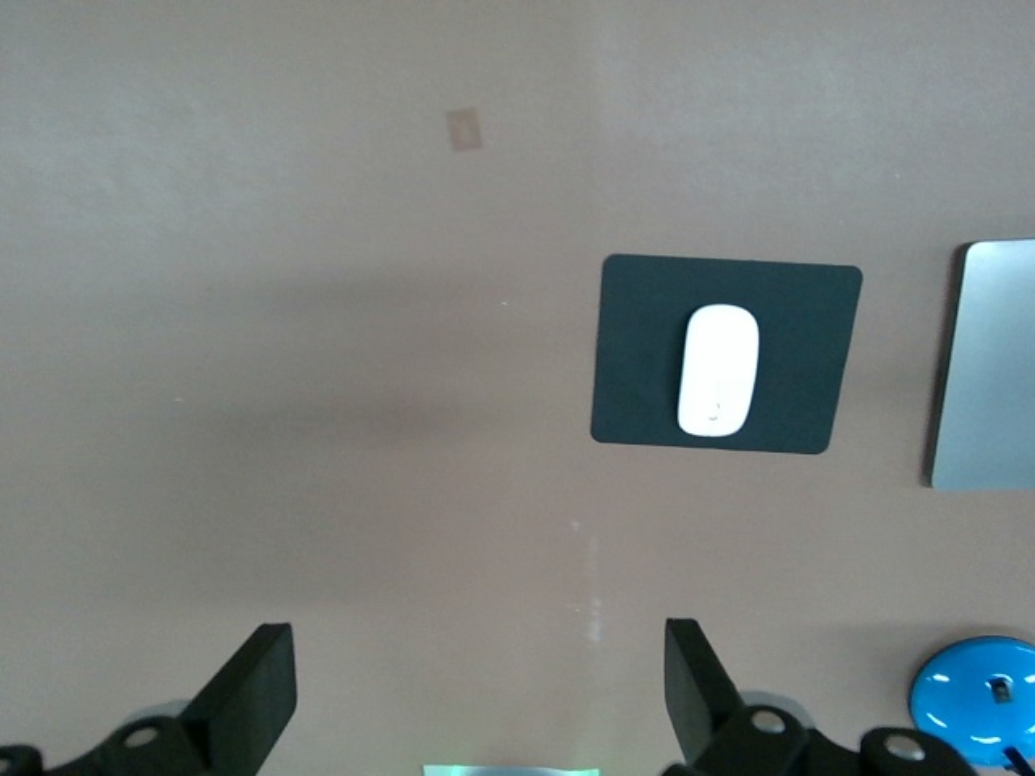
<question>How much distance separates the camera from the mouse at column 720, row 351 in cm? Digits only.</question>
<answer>51.5</answer>
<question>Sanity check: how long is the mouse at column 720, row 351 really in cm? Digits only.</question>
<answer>11.4</answer>
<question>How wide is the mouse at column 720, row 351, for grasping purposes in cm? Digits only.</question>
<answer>6.1</answer>
